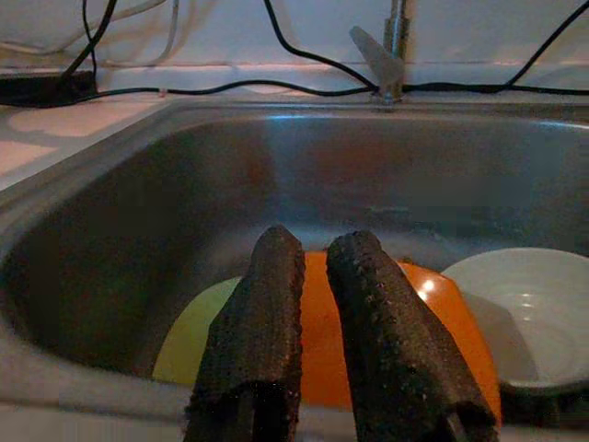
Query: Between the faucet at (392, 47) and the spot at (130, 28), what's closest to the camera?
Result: faucet at (392, 47)
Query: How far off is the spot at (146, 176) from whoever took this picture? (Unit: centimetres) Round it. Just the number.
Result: 34
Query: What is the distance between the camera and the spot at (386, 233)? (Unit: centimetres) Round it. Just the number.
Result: 47
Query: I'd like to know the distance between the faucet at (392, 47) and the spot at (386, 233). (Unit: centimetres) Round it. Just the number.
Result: 22
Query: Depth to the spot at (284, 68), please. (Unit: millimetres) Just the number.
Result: 490
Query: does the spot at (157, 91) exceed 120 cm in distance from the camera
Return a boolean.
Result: false
